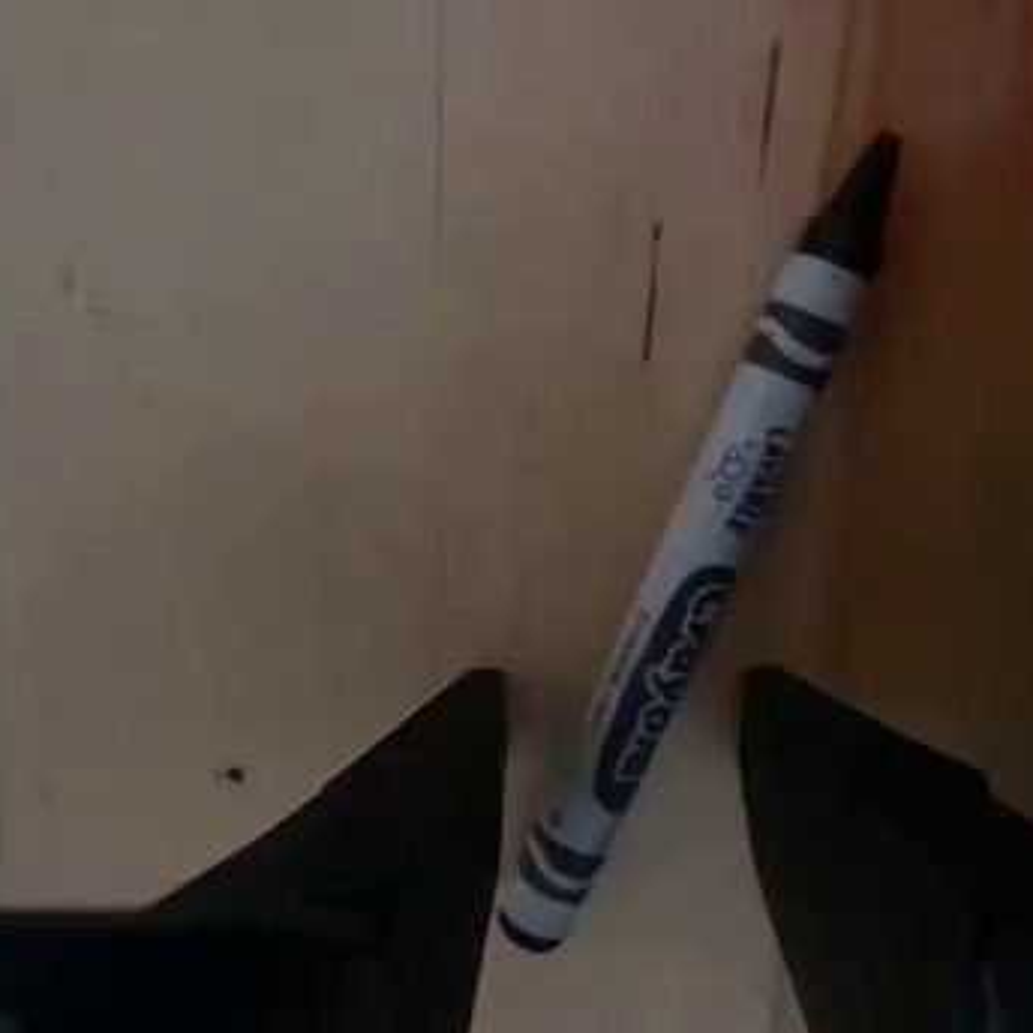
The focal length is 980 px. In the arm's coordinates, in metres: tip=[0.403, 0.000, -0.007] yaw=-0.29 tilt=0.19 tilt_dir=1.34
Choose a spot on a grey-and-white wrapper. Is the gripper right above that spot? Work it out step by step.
Grey-and-white wrapper: pixel (725, 511)
Where the gripper would land: (640, 718)
Gap right in the image ≈ 0.006 m
Gap up in the image ≈ 0.025 m
Image right, in the arm's axes = (cos(yaw), sin(yaw)) = (cos(-0.29), sin(-0.29)) = (0.958, -0.286)
Image up, in the arm's axes = (-sin(yaw), cos(yaw)) = (0.286, 0.958)
Move = gap right * image right + gap up * image up = 0.006 * (0.958, -0.286) + 0.025 * (0.286, 0.958) = (0.013, 0.022) m
New position = tip + move = (0.403, 0.000) + (0.013, 0.022) = (0.416, 0.022) m
Length of the move = sqrt(0.013^2 + 0.022^2) = 0.026 m
Lined up (within 0.02 m)? 0.026 >= 0.02, so no
